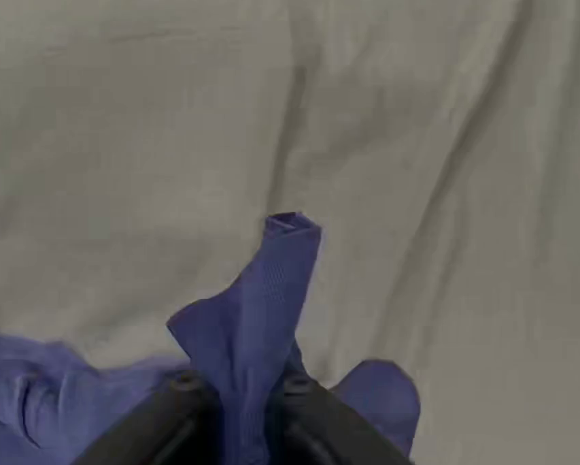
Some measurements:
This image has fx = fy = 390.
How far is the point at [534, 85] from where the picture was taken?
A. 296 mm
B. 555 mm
A
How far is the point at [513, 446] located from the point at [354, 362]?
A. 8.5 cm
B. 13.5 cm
B
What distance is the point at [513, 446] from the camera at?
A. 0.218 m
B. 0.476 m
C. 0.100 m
A
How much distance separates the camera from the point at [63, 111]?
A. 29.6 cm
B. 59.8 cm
A
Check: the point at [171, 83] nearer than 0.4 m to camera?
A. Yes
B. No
A
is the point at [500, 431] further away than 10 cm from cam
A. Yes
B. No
A
